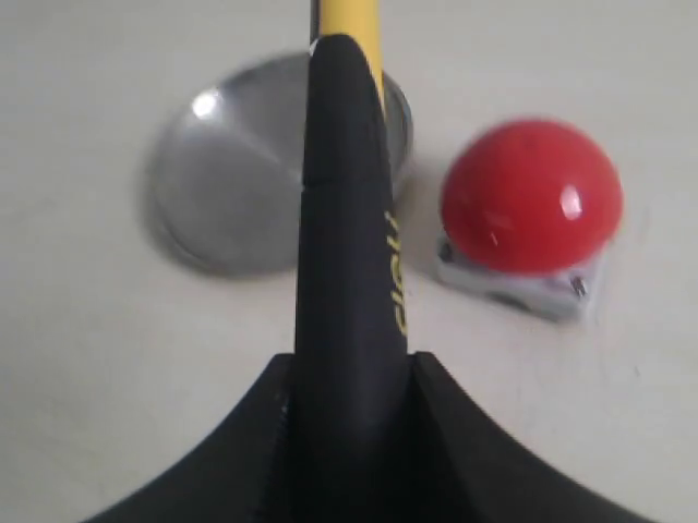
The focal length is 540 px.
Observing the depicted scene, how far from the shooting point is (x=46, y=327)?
1.294 feet

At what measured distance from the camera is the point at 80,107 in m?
0.531

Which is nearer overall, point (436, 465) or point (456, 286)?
point (436, 465)

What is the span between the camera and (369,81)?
0.134 meters

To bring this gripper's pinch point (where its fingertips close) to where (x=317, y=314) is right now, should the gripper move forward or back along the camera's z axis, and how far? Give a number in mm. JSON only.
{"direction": "back", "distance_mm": 21}

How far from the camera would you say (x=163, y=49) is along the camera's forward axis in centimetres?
54.5

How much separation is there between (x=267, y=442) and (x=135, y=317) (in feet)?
1.077

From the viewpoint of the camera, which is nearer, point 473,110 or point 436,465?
point 436,465

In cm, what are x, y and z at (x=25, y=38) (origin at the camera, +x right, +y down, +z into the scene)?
(-37.5, -23.5, 63.2)

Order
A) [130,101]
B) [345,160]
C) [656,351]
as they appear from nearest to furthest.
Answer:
[345,160]
[656,351]
[130,101]

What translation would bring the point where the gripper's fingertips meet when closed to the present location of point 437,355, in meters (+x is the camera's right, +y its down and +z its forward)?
(0.050, 0.032, 0.185)

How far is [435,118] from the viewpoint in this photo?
1.316 feet

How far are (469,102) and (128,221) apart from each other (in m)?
0.281

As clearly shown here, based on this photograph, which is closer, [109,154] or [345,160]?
[345,160]

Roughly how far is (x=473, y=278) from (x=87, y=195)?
0.337 m

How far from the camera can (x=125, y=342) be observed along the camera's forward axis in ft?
1.208

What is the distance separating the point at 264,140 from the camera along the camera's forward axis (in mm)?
432

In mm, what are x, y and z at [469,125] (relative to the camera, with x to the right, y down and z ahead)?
(88, -82, 389)

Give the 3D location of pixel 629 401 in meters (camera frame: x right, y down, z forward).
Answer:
(0.139, 0.080, 0.267)

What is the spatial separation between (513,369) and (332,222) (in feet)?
0.711

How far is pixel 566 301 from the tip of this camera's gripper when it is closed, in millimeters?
190

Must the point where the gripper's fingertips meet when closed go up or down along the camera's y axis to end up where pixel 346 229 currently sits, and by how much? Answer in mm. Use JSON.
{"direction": "up", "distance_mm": 36}

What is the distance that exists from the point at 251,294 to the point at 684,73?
1.066 feet

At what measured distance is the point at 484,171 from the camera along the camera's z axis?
275 millimetres

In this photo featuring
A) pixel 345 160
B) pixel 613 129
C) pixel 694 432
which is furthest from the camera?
pixel 613 129

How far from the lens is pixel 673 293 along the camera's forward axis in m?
0.289

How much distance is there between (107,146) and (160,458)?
0.959 feet
